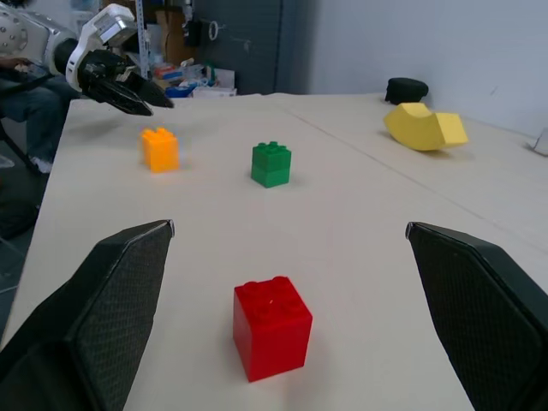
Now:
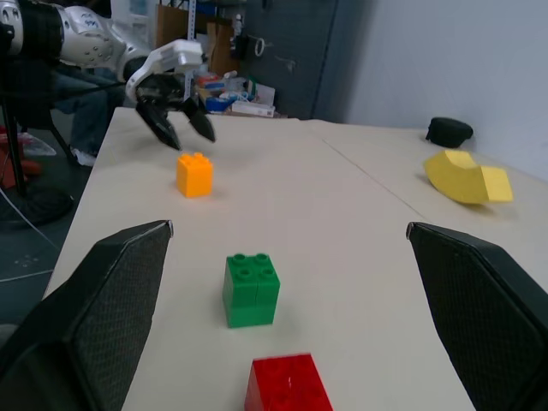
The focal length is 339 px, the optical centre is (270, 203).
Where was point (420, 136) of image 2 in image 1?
[380, 99]
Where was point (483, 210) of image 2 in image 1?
[441, 154]
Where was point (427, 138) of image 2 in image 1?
[386, 99]
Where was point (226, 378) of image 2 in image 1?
[211, 319]
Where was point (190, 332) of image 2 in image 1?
[171, 286]
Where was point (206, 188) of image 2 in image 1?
[173, 162]
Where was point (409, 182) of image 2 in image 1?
[372, 139]
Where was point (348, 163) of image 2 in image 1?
[312, 127]
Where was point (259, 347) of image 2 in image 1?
hidden
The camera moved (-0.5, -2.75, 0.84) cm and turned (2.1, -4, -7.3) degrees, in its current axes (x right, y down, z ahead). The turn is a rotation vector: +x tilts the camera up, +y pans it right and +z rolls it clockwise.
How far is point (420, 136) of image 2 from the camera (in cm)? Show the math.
Match in image 1: (380, 99)
Lens distortion: small
Corrected for the turn = (380, 99) rotated by (-2.1, 4, 7.3) degrees = (417, 126)
Disparity in y = 126 - 136 = -10 px
Pixels from centre = 126 - 203 = -77 px
Depth = (focal length · move down - pixels from centre · move ahead) / disparity = (339 · (-2.75) - (-77) · 0.84) / (-10) = (-932.25 - (-64.68)) / (-10) = -867.57 / (-10) = 86.8 cm
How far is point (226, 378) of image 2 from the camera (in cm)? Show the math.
Match in image 1: (211, 319)
Lens distortion: small
Corrected for the turn = (211, 319) rotated by (-2.1, 4, 7.3) degrees = (219, 325)
Disparity in y = 325 - 378 = -53 px
Pixels from centre = 325 - 203 = 122 px
Depth = (focal length · move down - pixels from centre · move ahead) / disparity = (339 · (-2.75) - 122 · 0.84) / (-53) = (-932.25 - 102.48) / (-53) = -1034.73 / (-53) = 19.5 cm
